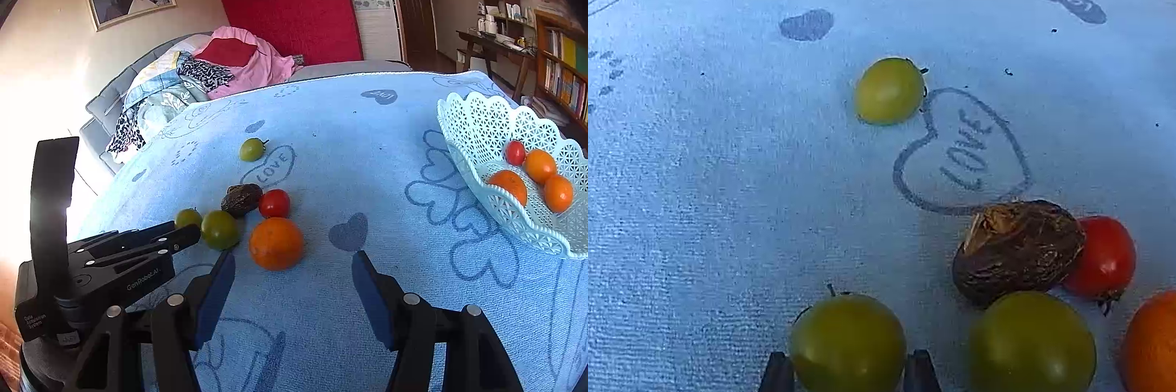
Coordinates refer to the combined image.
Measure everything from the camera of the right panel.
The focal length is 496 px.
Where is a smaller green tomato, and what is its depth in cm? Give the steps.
Position in the image: (891, 91)
Opposite edges: (852, 93), (927, 90)
Size in pixels = √((927 - 852)² + (93 - 90)²) = 75 px
Physical size ≈ 3.2 cm
Distance = focal length · physical size / size in pixels = 496 · 3.2 / 75 = 21.2 cm
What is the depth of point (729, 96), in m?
0.21
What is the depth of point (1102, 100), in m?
0.24
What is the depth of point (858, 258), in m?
0.16
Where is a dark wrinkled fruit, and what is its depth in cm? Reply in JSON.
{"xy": [1017, 253], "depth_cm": 13.3}
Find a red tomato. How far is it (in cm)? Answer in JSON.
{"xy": [1101, 257], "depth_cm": 14.2}
